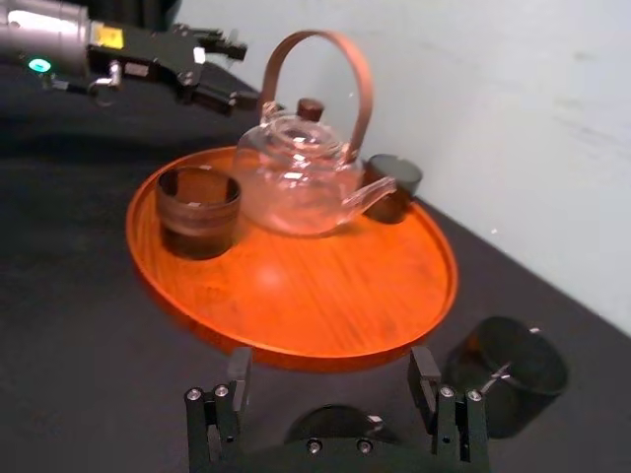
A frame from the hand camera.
<question>Compute the depth of the surface at 588,356 in camera coordinates. I need it in cm. Just the number.</question>
<answer>35.9</answer>
<question>Can you measure the surface at 87,34 to the round orange-brown tray @ 326,295, in cm? Just the number.</question>
<answer>30.3</answer>
<question>which one closer to camera, the round orange-brown tray @ 326,295 or the surface at 521,253?</question>
<answer>round orange-brown tray @ 326,295</answer>
<question>How far are the surface at 588,356 and the surface at 257,285 from each other, in cm? Just the number.</question>
<answer>31.3</answer>
<question>What's the z-distance of the surface at 257,285 from the camera, in cm? Just the number.</question>
<answer>33.2</answer>
<question>Okay, the surface at 87,34 versus the surface at 164,341: which one's closer to the camera?</question>
<answer>surface at 164,341</answer>
